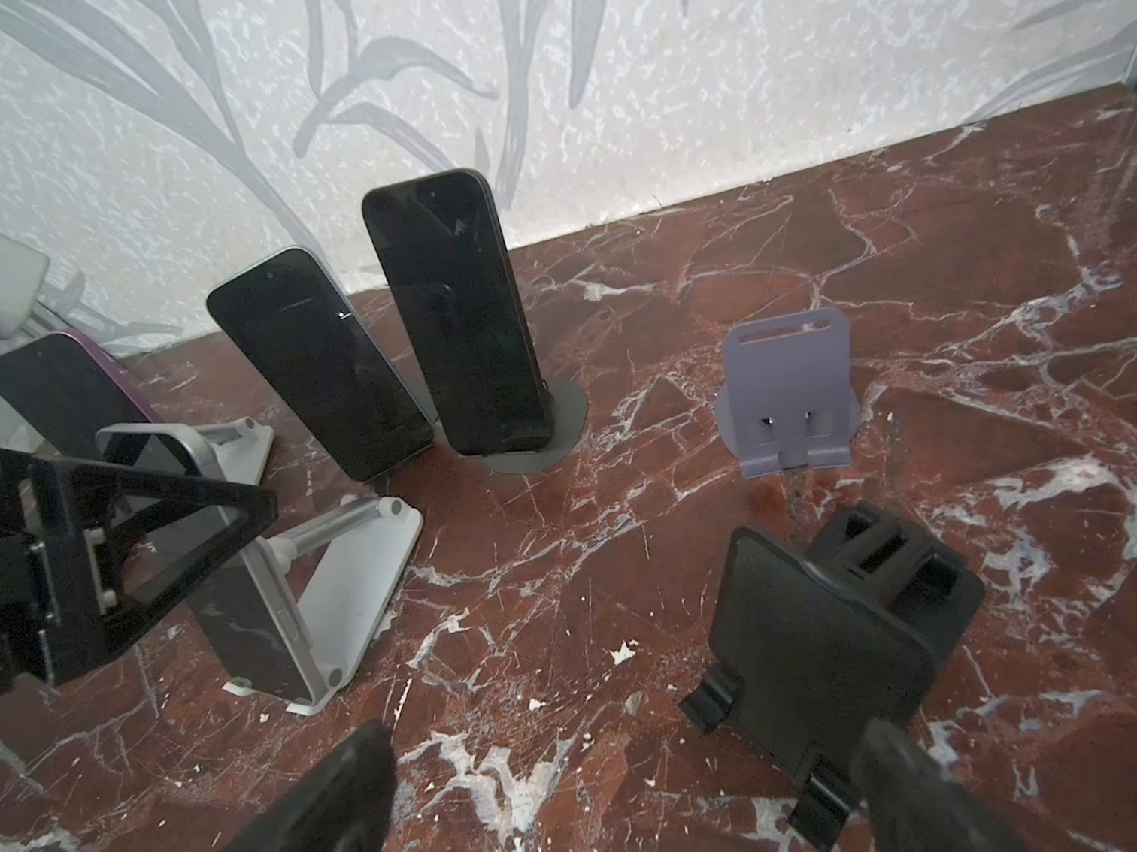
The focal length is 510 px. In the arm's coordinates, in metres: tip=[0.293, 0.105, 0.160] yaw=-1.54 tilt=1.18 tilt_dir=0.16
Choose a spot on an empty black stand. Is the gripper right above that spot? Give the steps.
Empty black stand: at (832, 632)
Where the gripper would land: (727, 830)
Offset right in the picture ≈ 0.050 m
Offset up in the picture ≈ 0.039 m
Picture right, in the arm's axes = (cos(yaw), sin(yaw)) = (cos(-1.54), sin(-1.54)) = (0.031, -1.000)
Picture up, in the arm's axes = (-sin(yaw), cos(yaw)) = (1.000, 0.031)
Move = offset right × picture right + offset up × picture up = 0.050 × (0.031, -1.000) + 0.039 × (1.000, 0.031) = (0.041, -0.049) m
New position = tip + move = (0.293, 0.105) + (0.041, -0.049) = (0.334, 0.056) m
Distance to move = √(0.041² + (-0.049)²) = 0.064 m
Lined up (within 0.02 m)? 0.064 ≥ 0.02, so no
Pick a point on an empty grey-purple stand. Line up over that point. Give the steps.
Empty grey-purple stand: at (790, 392)
Where the gripper would land: (727, 830)
Offset right in the picture ≈ 0.064 m
Offset up in the picture ≈ 0.165 m
Picture right, in the arm's axes = (cos(yaw), sin(yaw)) = (cos(-1.54), sin(-1.54)) = (0.031, -1.000)
Picture up, in the arm's axes = (-sin(yaw), cos(yaw)) = (1.000, 0.031)
Move = offset right × picture right + offset up × picture up = 0.064 × (0.031, -1.000) + 0.165 × (1.000, 0.031) = (0.167, -0.059) m
New position = tip + move = (0.293, 0.105) + (0.167, -0.059) = (0.460, 0.046) m
Distance to move = √(0.167² + (-0.059)²) = 0.177 m
Lined up before moving (within 0.02 m)? 0.177 ≥ 0.02, so no
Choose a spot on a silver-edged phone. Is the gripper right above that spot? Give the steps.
Silver-edged phone: at (245, 610)
Where the gripper would land: (727, 830)
Offset right in the picture ≈ -0.217 m
Offset up in the picture ≈ 0.087 m
Picture right, in the arm's axes = (cos(yaw), sin(yaw)) = (cos(-1.54), sin(-1.54)) = (0.031, -1.000)
Picture up, in the arm's axes = (-sin(yaw), cos(yaw)) = (1.000, 0.031)
Move = offset right × picture right + offset up × picture up = -0.217 × (0.031, -1.000) + 0.087 × (1.000, 0.031) = (0.080, 0.220) m
New position = tip + move = (0.293, 0.105) + (0.080, 0.220) = (0.373, 0.325) m
Distance to move = √(0.080² + 0.220²) = 0.234 m
Lined up (within 0.02 m)? 0.234 ≥ 0.02, so no
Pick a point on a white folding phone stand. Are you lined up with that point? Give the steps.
White folding phone stand: at (354, 610)
Where the gripper would land: (727, 830)
Offset right in the picture ≈ -0.211 m
Offset up in the picture ≈ 0.112 m
Picture right, in the arm's axes = (cos(yaw), sin(yaw)) = (cos(-1.54), sin(-1.54)) = (0.031, -1.000)
Picture up, in the arm's axes = (-sin(yaw), cos(yaw)) = (1.000, 0.031)
Move = offset right × picture right + offset up × picture up = -0.211 × (0.031, -1.000) + 0.112 × (1.000, 0.031) = (0.105, 0.214) m
New position = tip + move = (0.293, 0.105) + (0.105, 0.214) = (0.398, 0.319) m
Distance to move = √(0.105² + 0.214²) = 0.238 m
Lined up (within 0.02 m)? 0.238 ≥ 0.02, so no
